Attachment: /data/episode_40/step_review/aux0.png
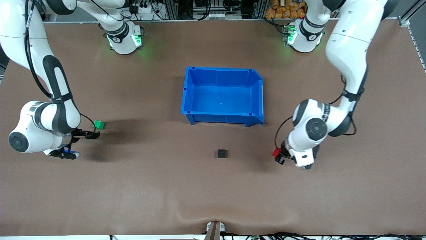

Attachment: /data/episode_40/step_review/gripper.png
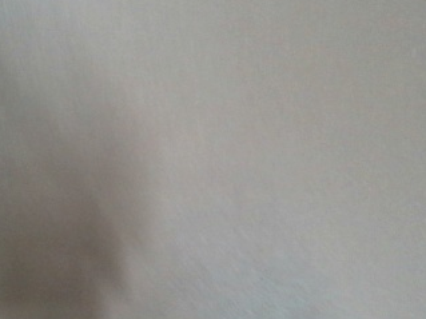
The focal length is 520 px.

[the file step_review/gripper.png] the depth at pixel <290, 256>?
205 mm.
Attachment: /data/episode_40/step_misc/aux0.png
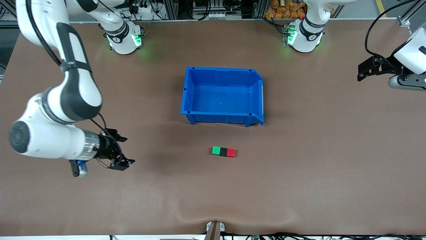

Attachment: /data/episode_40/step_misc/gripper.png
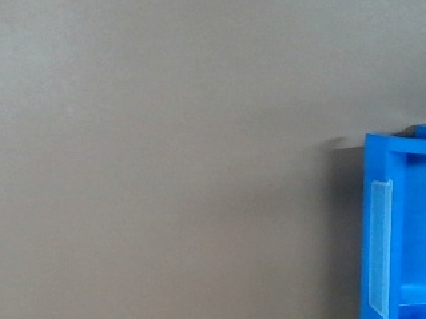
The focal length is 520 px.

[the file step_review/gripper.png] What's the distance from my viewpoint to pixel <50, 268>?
188 mm.
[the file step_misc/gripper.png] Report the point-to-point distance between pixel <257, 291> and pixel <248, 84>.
242 mm.
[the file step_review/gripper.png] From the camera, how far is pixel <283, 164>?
199 mm.
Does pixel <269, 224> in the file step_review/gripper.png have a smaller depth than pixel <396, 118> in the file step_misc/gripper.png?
Yes.
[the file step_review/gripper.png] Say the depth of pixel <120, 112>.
186 mm.
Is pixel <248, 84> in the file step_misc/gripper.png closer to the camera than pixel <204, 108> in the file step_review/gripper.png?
No.
